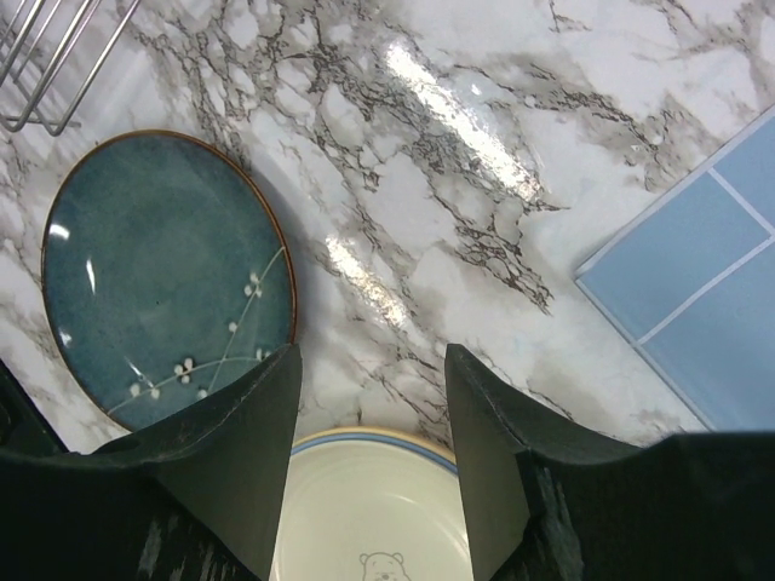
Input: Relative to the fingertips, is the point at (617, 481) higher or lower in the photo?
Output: lower
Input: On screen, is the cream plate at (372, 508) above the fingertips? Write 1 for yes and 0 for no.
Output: 0
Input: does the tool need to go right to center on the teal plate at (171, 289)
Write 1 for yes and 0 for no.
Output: 0
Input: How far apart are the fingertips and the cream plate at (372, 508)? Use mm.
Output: 184
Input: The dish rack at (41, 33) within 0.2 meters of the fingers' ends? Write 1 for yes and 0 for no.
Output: 0
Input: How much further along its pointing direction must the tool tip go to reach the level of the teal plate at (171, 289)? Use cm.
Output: 13.8
